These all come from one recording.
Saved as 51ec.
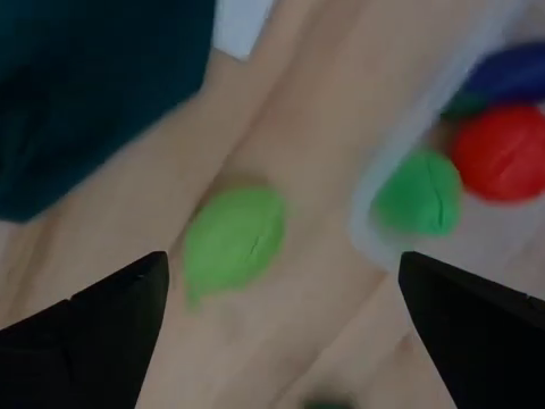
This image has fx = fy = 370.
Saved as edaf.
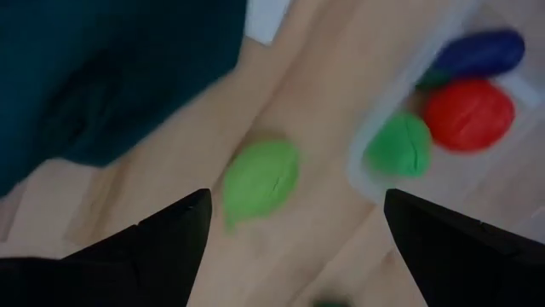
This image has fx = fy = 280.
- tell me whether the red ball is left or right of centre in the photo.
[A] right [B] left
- A
